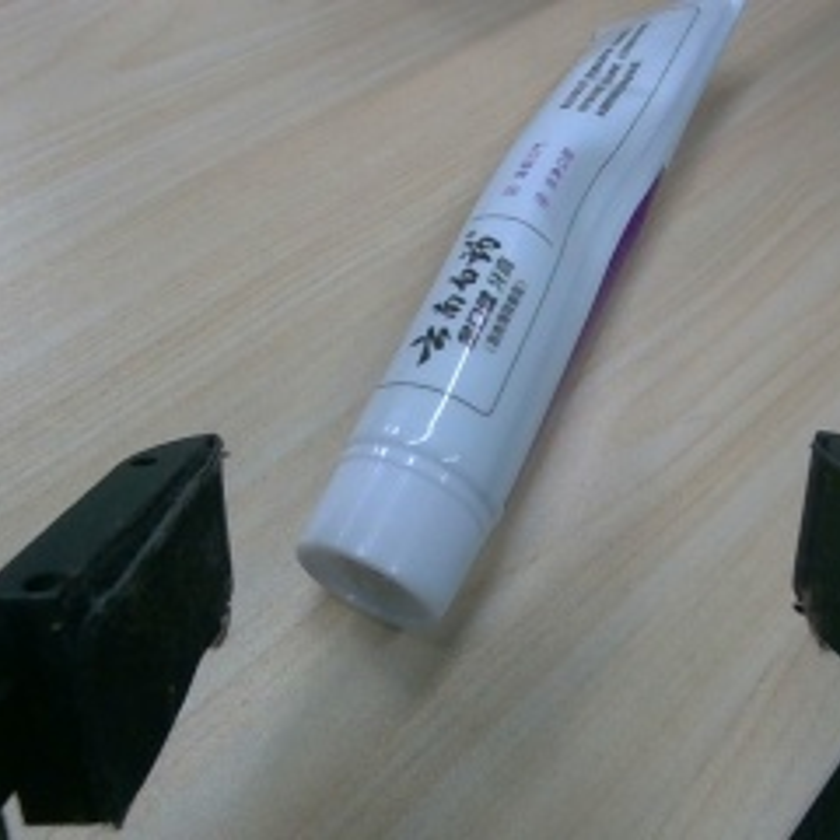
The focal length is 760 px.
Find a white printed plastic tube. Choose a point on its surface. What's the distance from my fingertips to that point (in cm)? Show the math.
Where the fingertips would meet: pixel (519, 470), depth: about 11.4 cm
White printed plastic tube: pixel (411, 505), depth: about 11.8 cm
Forward = object depth - fingertip depth = 11.8 - 11.4 = 0.4 cm
Right of the fingertips: about -1.6 cm
Down from the fingertips: about 0.6 cm
Straight-line distance = sqrt(forward^2 + right^2 + down^2) = sqrt(0.4^2 + (-1.6)^2 + 0.6^2) = 1.8 cm
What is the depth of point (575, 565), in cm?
14.3
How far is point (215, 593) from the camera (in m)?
0.084
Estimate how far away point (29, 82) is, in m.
0.209
